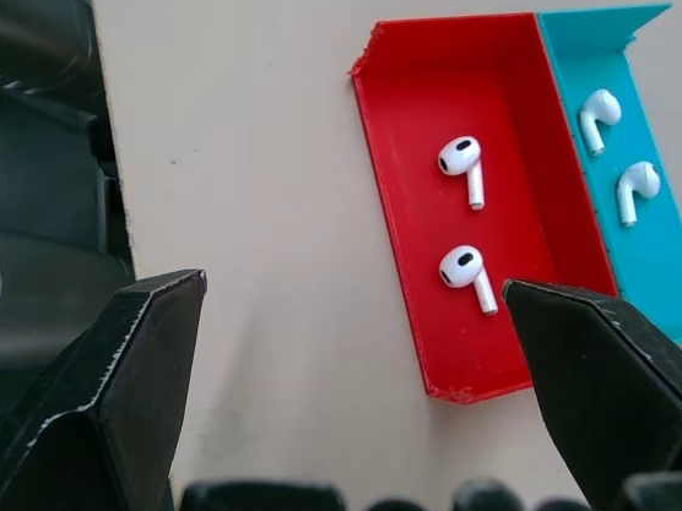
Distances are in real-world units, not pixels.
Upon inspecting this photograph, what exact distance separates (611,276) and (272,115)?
148 millimetres

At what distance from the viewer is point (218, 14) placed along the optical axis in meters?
0.21

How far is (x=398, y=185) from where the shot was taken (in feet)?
0.68

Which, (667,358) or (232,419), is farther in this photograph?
(232,419)

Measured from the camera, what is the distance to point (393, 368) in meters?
0.19

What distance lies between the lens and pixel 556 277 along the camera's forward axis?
211 mm

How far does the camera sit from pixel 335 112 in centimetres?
20.9

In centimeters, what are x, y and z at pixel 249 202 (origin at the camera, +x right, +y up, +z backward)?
(-3.7, 2.1, -19.3)

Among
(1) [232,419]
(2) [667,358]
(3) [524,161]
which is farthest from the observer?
(3) [524,161]

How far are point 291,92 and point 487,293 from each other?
118 millimetres

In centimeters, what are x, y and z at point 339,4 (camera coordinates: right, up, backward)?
(-0.1, 11.5, -22.1)

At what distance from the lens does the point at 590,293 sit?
0.08 metres

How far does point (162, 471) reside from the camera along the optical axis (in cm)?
7.6

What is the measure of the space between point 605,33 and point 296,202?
16.7 cm

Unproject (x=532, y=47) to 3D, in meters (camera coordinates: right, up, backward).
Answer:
(0.079, 0.086, -0.203)

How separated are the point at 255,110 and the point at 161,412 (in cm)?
15.4

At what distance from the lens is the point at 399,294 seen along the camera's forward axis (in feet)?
0.65

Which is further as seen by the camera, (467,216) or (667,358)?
(467,216)

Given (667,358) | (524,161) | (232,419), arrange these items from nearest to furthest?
(667,358), (232,419), (524,161)

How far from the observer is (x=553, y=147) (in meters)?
0.20

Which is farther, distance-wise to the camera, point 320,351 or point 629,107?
point 629,107

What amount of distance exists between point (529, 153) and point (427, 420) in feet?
0.40

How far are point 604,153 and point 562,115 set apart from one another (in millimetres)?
50
